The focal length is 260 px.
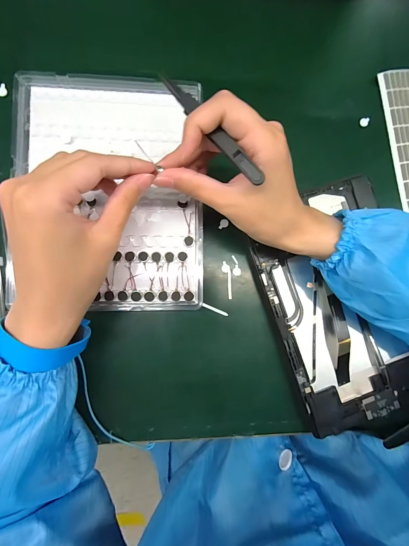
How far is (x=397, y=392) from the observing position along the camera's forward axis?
0.883 ft

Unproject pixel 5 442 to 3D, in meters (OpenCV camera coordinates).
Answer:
(-0.131, 0.111, 0.171)

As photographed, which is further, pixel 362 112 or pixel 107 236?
pixel 362 112

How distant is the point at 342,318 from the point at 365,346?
0.149 ft

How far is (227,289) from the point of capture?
0.917ft

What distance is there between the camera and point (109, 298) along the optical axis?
0.774 feet

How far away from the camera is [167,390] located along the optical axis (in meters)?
0.270

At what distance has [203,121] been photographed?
0.545 ft

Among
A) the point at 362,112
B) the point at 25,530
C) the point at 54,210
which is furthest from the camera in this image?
the point at 362,112

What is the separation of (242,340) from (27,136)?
0.285 meters

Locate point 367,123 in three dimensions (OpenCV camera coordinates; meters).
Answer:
(0.189, -0.173, 0.301)

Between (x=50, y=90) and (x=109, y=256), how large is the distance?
184 millimetres

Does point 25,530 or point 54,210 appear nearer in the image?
point 54,210

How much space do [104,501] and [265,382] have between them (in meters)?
0.215

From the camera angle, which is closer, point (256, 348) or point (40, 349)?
point (40, 349)

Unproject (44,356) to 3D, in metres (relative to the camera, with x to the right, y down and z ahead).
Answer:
(-0.114, 0.059, 0.184)

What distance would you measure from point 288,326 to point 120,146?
0.241 meters

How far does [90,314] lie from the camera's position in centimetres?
26.8

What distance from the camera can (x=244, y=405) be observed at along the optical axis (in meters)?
0.275

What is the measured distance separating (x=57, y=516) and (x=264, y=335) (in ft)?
0.799

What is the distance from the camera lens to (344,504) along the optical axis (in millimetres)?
213

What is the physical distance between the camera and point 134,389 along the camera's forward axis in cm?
27.1

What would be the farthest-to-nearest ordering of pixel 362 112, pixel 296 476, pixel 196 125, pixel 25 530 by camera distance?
pixel 362 112 → pixel 296 476 → pixel 25 530 → pixel 196 125
